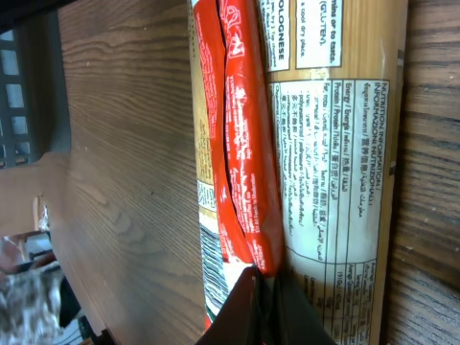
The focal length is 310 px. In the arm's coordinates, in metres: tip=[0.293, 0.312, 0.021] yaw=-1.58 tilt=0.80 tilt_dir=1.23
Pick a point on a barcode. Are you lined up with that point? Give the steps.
Barcode: at (216, 287)
Where the gripper would land if lowered vertically: (333, 250)
Error right in the image ≈ -0.036 m
Error up in the image ≈ -0.018 m
Image right, in the arm's axes = (cos(yaw), sin(yaw)) = (cos(-1.58), sin(-1.58)) = (-0.009, -1.000)
Image up, in the arm's axes = (-sin(yaw), cos(yaw)) = (1.000, -0.009)
Move = error right * image right + error up * image up = -0.036 * (-0.009, -1.000) + (-0.018) * (1.000, -0.009) = (-0.018, 0.036) m
Goal = tip + move = (0.293, 0.312) + (-0.018, 0.036) = (0.275, 0.348) m
Length of the move = sqrt((-0.018)^2 + 0.036^2) = 0.040 m
Lined up (within 0.02 m)? 0.040 >= 0.02, so no
